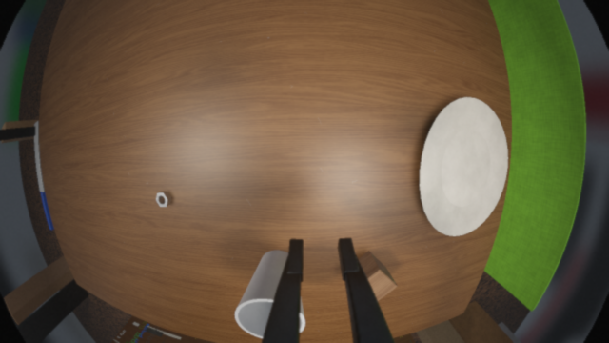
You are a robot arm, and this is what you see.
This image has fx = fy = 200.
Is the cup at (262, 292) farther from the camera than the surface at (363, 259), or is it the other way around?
The surface at (363, 259).

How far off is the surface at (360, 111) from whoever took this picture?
~0.220 m.

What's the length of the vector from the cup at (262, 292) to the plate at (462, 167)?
~0.298 m.

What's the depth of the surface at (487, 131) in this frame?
~0.218 m.

